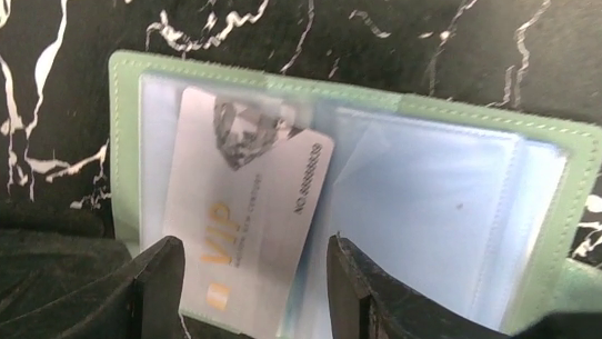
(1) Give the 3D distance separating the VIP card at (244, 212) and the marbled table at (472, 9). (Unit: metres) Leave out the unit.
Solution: 0.095
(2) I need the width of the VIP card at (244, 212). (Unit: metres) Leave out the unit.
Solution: 0.054
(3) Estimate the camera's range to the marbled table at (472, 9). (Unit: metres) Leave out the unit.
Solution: 0.135
